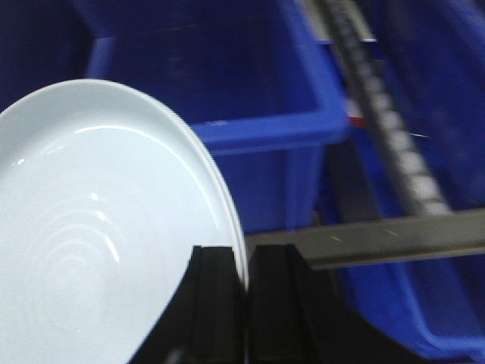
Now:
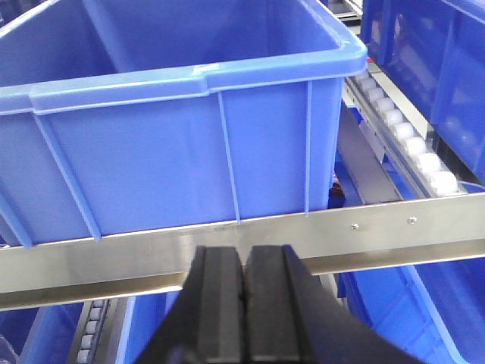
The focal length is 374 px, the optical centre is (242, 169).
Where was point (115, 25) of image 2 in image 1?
out of view
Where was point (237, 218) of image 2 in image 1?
hidden
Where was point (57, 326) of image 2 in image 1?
hidden
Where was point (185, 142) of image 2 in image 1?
hidden
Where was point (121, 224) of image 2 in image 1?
hidden
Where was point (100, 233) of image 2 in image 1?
hidden
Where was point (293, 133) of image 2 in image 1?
[277, 177]
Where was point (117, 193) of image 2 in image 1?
hidden
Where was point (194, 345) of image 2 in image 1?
on the gripper
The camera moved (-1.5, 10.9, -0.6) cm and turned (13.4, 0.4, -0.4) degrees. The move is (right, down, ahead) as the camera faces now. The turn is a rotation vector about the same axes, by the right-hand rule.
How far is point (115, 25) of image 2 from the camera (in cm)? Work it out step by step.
Match in image 1: out of view, so can't triangulate
Estimated depth: about 66.7 cm
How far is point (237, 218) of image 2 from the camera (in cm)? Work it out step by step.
Match in image 1: hidden, so can't triangulate
Estimated depth: about 36.2 cm
